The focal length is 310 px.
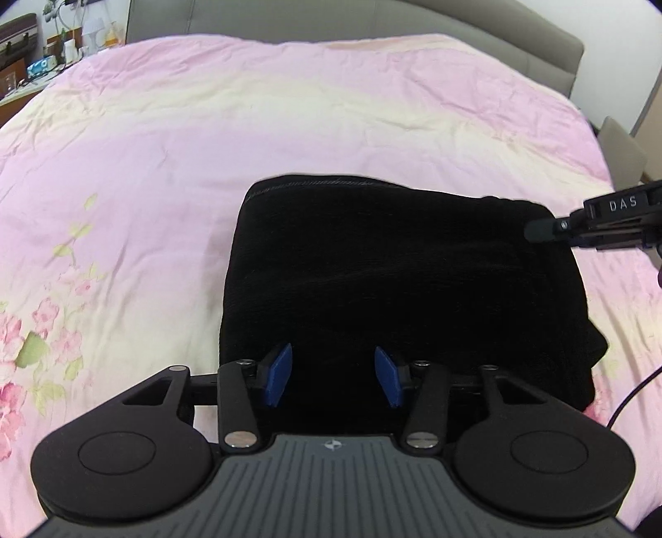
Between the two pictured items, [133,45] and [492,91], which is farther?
[492,91]

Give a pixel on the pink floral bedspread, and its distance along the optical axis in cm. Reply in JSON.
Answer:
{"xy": [207, 135], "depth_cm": 35.5}

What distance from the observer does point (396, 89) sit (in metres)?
0.602

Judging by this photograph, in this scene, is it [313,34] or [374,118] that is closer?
[374,118]

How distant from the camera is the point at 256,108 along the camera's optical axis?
424 mm

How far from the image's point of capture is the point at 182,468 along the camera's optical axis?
0.048m

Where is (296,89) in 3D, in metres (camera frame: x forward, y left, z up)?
(0.491, 0.064, 0.340)

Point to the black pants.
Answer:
(396, 272)

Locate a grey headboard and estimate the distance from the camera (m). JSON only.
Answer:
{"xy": [372, 20], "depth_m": 0.782}

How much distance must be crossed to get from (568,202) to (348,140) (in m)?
0.474

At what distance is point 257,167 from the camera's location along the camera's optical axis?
331 mm

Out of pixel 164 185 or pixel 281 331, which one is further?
pixel 164 185

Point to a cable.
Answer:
(633, 392)

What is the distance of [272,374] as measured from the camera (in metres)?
0.101

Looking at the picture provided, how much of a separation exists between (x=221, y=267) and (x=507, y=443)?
23.2 centimetres

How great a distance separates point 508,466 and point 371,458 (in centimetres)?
2.9

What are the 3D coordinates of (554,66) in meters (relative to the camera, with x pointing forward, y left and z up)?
(0.847, -0.971, 0.916)

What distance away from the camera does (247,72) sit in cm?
51.0

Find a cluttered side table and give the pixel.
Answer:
(33, 87)

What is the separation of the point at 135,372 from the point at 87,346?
5.0cm

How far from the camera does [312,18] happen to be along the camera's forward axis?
0.767 meters

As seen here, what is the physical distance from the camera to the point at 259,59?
0.555 metres
